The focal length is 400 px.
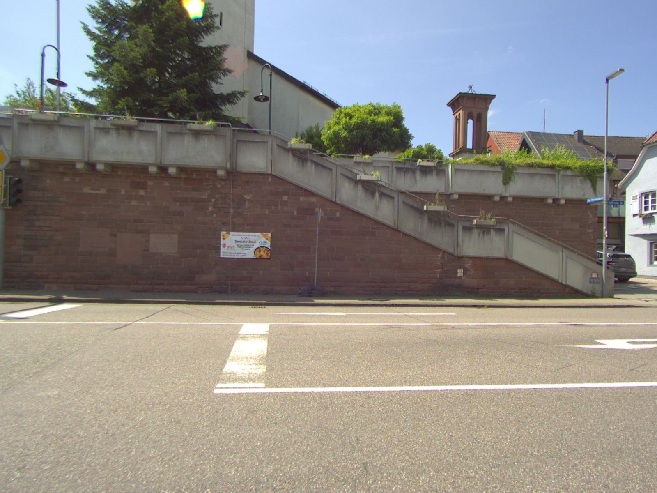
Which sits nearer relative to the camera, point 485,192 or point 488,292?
point 488,292

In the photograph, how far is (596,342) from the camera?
22.0ft

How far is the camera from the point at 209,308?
10193mm

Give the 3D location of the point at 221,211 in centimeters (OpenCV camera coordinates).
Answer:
(-369, -115, 1389)

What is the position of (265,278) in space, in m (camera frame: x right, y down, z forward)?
(-2.18, 1.06, 14.11)

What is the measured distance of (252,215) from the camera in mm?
14102

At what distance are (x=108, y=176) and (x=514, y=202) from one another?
53.9 ft

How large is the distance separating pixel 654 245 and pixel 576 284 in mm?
14715

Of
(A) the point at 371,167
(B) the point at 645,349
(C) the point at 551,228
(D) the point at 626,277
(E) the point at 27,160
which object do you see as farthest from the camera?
(D) the point at 626,277

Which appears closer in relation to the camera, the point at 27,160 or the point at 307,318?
the point at 307,318

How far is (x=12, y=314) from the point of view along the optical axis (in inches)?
324

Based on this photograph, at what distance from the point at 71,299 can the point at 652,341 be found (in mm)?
13525

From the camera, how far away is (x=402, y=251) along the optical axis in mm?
14803

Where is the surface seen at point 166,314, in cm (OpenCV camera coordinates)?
(-350, 142, 874)

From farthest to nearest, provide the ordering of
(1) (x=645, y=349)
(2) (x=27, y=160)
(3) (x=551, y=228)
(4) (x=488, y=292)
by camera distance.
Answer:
(3) (x=551, y=228)
(4) (x=488, y=292)
(2) (x=27, y=160)
(1) (x=645, y=349)

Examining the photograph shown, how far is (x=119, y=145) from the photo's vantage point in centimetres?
1287

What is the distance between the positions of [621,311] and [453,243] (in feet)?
17.8

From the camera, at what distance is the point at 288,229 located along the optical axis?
14.2m

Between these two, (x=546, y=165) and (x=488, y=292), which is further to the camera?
(x=546, y=165)

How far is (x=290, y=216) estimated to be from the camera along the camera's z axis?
1431cm

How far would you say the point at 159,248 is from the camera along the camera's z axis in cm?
1366

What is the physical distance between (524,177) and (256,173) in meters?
11.8

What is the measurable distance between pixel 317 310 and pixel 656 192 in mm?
23319
